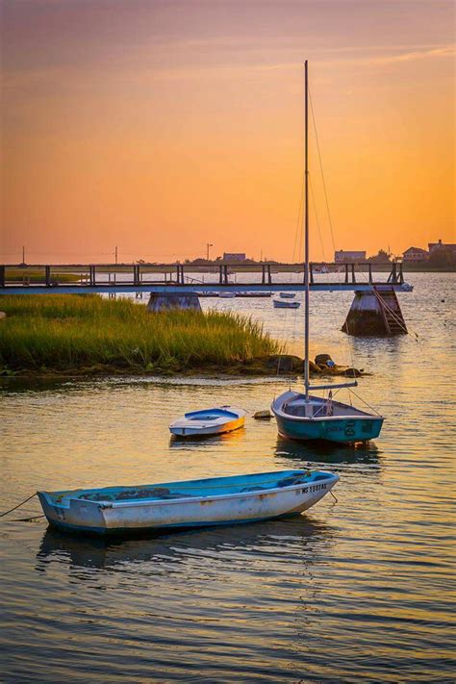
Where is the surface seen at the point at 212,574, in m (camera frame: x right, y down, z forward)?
(-0.25, 3.68, 16.53)

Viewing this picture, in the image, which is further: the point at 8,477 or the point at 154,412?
the point at 154,412

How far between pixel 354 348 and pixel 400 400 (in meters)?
27.0

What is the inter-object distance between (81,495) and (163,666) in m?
6.40

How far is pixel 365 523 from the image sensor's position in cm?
1962

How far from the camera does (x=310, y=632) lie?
14.0m

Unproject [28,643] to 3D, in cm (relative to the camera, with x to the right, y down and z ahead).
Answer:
(-261, 394, 1369)

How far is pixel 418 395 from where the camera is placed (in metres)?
40.8

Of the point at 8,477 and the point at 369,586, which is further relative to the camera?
the point at 8,477

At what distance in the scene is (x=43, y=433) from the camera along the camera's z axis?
101ft

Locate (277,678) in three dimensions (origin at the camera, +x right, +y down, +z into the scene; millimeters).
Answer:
(595, 4043, 12547)

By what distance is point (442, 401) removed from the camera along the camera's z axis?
1537 inches

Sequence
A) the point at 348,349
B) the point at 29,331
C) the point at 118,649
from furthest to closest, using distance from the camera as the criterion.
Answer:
the point at 348,349, the point at 29,331, the point at 118,649

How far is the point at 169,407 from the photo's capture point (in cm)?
3638

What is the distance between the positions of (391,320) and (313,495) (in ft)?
194

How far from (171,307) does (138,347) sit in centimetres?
2141

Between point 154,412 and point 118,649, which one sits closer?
point 118,649

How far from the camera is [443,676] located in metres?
12.6

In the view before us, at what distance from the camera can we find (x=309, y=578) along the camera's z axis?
1630cm

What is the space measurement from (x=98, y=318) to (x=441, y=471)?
36377 millimetres

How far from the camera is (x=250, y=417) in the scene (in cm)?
3384

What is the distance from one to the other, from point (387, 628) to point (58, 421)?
67.3 feet

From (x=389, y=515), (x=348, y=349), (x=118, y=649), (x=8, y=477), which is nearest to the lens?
(x=118, y=649)
